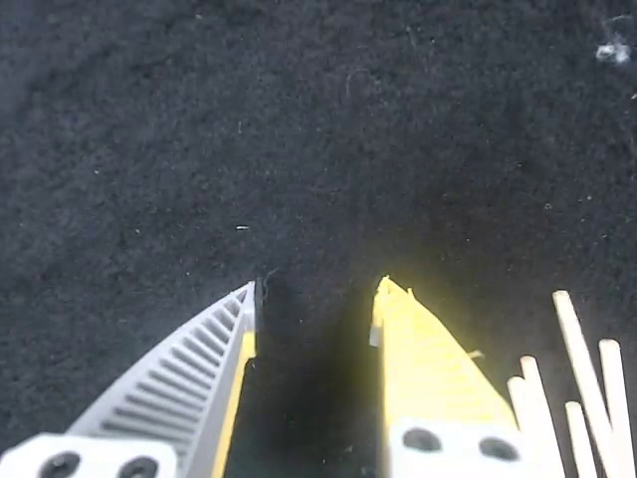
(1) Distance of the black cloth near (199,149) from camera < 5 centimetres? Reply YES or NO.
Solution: NO.
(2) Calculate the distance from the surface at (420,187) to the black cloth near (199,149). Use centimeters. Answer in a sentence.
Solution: The surface at (420,187) and the black cloth near (199,149) sit about 6.3 centimetres from each other.
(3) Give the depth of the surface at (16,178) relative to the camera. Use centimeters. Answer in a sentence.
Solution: The distance from the camera to the surface at (16,178) comes out to 11.4 centimetres.
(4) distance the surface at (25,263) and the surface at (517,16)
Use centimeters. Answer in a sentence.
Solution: The distance of the surface at (25,263) from the surface at (517,16) is about 14.8 centimetres.
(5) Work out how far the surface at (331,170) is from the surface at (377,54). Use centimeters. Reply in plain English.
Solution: Straight-line distance, the surface at (331,170) to the surface at (377,54): 3.3 centimetres.
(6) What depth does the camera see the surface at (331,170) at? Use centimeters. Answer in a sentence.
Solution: The surface at (331,170) appears at a camera distance of 12.6 centimetres.
